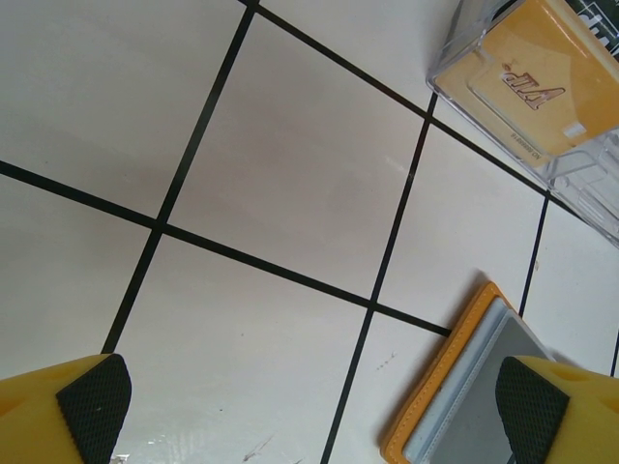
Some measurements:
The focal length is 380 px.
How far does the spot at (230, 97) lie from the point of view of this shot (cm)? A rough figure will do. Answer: 15 centimetres.
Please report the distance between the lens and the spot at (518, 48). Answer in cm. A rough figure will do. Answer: 17 centimetres.
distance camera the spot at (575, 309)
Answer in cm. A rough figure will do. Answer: 24 centimetres.
